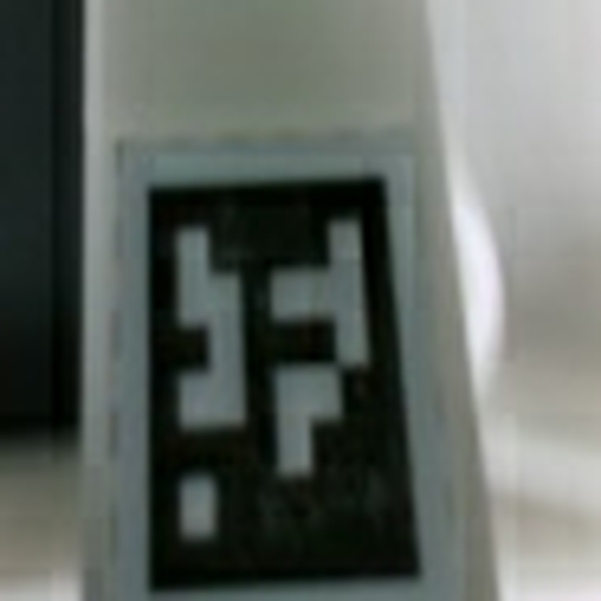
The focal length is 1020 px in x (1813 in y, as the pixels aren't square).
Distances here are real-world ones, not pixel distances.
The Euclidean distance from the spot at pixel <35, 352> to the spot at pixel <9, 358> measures 0.6 cm.
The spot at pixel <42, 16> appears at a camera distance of 19.3 cm.
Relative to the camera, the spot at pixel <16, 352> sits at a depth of 21.2 cm.
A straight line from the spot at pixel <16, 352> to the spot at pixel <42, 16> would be 4.3 cm long.
